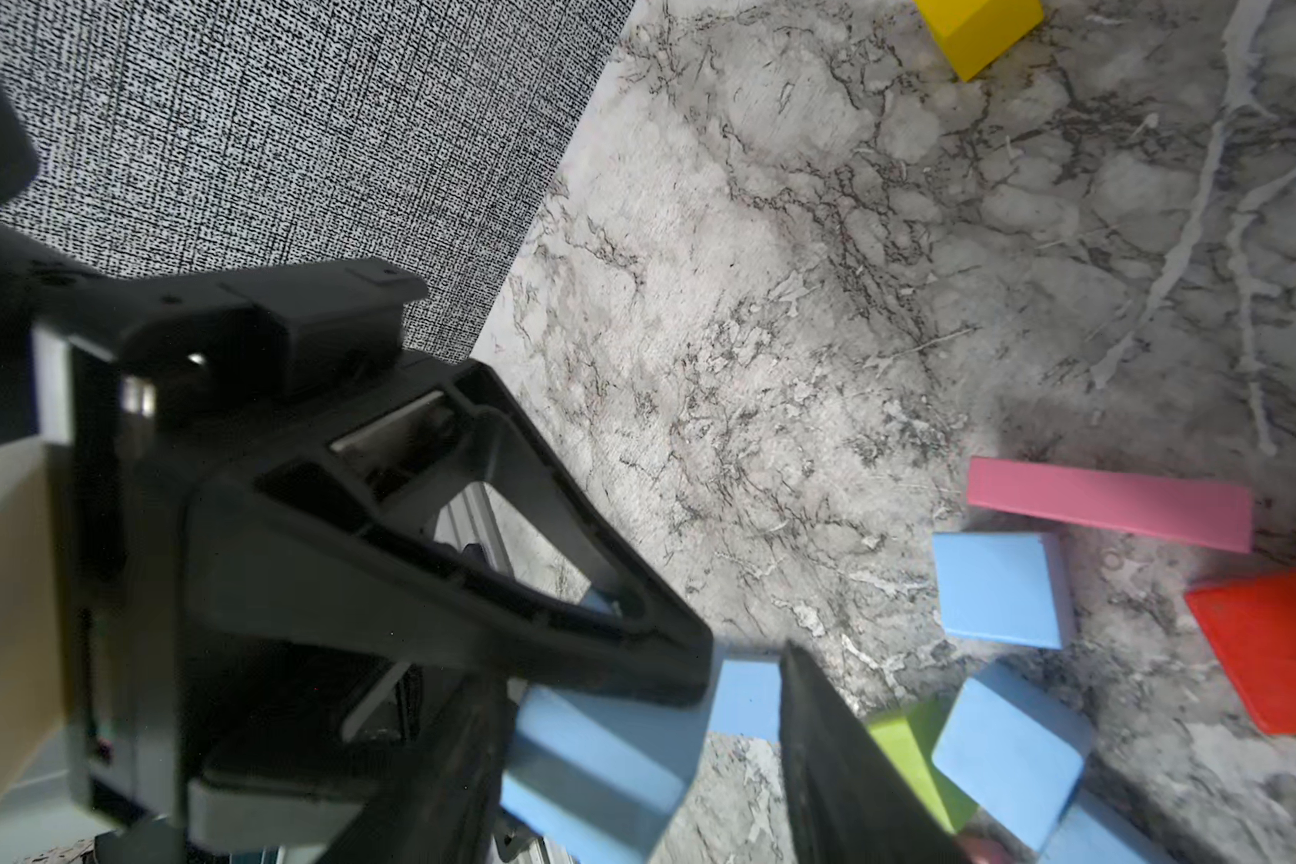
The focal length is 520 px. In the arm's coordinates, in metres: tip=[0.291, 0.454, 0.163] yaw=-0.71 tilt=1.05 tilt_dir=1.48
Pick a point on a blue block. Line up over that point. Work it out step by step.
Blue block: pixel (1015, 743)
Going straight down, the gripper lands at: (648, 683)
Gap right in the image ~ 0.028 m
Gap up in the image ~ -0.025 m
Image right, in the arm's axes = (cos(yaw), sin(yaw)) = (cos(-0.71), sin(-0.71)) = (0.758, -0.652)
Image up, in the arm's axes = (-sin(yaw), cos(yaw)) = (0.652, 0.758)
Move = gap right * image right + gap up * image up = 0.028 * (0.758, -0.652) + (-0.025) * (0.652, 0.758) = (0.005, -0.037) m
Target = tip + move = (0.291, 0.454) + (0.005, -0.037) = (0.296, 0.417) m
Distance to move = sqrt(0.005**2 + (-0.037)**2) = 0.037 m
Lined up already (within 0.02 m)? 0.037 >= 0.02, so no
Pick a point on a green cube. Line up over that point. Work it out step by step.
Green cube: pixel (907, 731)
Going straight down, the gripper lands at: (648, 683)
Gap right in the image ~ -0.002 m
Gap up in the image ~ -0.028 m
Image right, in the arm's axes = (cos(yaw), sin(yaw)) = (cos(-0.71), sin(-0.71)) = (0.758, -0.652)
Image up, in the arm's axes = (-sin(yaw), cos(yaw)) = (0.652, 0.758)
Move = gap right * image right + gap up * image up = -0.002 * (0.758, -0.652) + (-0.028) * (0.652, 0.758) = (-0.020, -0.020) m
Target = tip + move = (0.291, 0.454) + (-0.020, -0.020) = (0.271, 0.434) m
Distance to move = sqrt((-0.020)**2 + (-0.020)**2) = 0.028 m
Lined up already (within 0.02 m)? 0.028 >= 0.02, so no
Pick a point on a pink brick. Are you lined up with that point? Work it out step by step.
Pink brick: pixel (1200, 512)
Going straight down, the gripper lands at: (648, 683)
Gap right in the image ~ 0.078 m
Gap up in the image ~ 0.032 m
Image right, in the arm's axes = (cos(yaw), sin(yaw)) = (cos(-0.71), sin(-0.71)) = (0.758, -0.652)
Image up, in the arm's axes = (-sin(yaw), cos(yaw)) = (0.652, 0.758)
Move = gap right * image right + gap up * image up = 0.078 * (0.758, -0.652) + 0.032 * (0.652, 0.758) = (0.080, -0.027) m
Target = tip + move = (0.291, 0.454) + (0.080, -0.027) = (0.371, 0.427) m
Distance to move = sqrt(0.080**2 + (-0.027)**2) = 0.084 m
Lined up (within 0.02 m)? 0.084 >= 0.02, so no
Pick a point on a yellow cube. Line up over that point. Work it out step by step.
Yellow cube: pixel (980, 6)
Going straight down, the gripper lands at: (648, 683)
Gap right in the image ~ 0.061 m
Gap up in the image ~ 0.208 m
Image right, in the arm's axes = (cos(yaw), sin(yaw)) = (cos(-0.71), sin(-0.71)) = (0.758, -0.652)
Image up, in the arm's axes = (-sin(yaw), cos(yaw)) = (0.652, 0.758)
Move = gap right * image right + gap up * image up = 0.061 * (0.758, -0.652) + 0.208 * (0.652, 0.758) = (0.182, 0.118) m
Target = tip + move = (0.291, 0.454) + (0.182, 0.118) = (0.473, 0.572) m
Distance to move = sqrt(0.182**2 + 0.118**2) = 0.217 m
Lined up already (within 0.02 m)? 0.217 >= 0.02, so no
